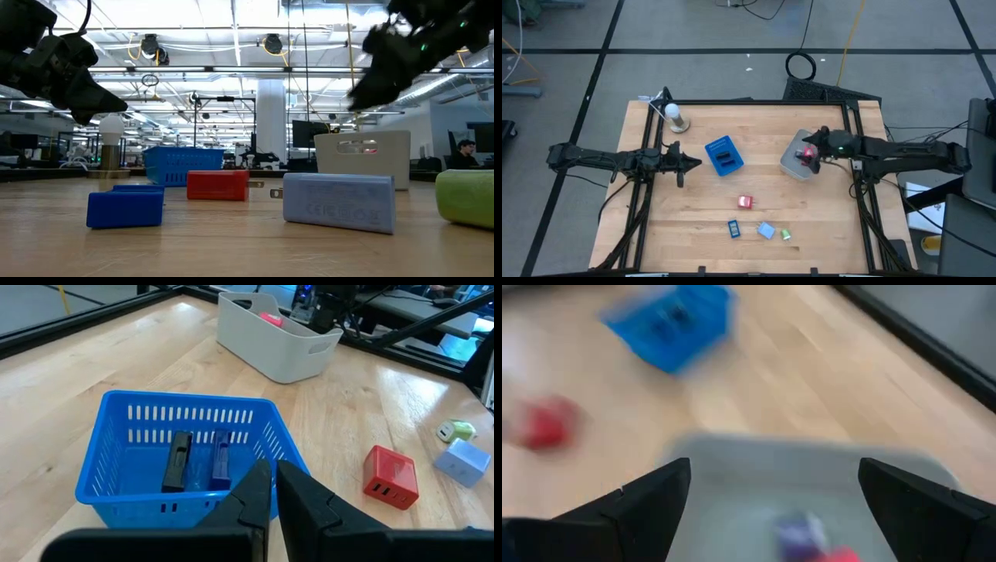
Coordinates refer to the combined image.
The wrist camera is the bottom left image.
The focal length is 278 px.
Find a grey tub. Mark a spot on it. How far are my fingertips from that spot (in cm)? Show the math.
Where the fingertips would meet: at (272, 469), depth ≈ 11.0 cm
Grey tub: at (274, 343), depth ≈ 40.4 cm
Forward = object depth - fingertip depth = 40.4 - 11.0 = 29.4 cm
Right of the fingertips ≈ 3.1 cm
Down from the fingertips ≈ -13.3 cm
Straight-line distance = √(forward² + right² + down²) = √(29.4² + 3.1² + (-13.3)²) = 32.4 cm
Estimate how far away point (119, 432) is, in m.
0.246
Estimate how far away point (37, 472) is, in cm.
22.6
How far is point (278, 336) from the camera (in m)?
0.394
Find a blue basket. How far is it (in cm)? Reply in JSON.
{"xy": [116, 449], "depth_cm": 23.6}
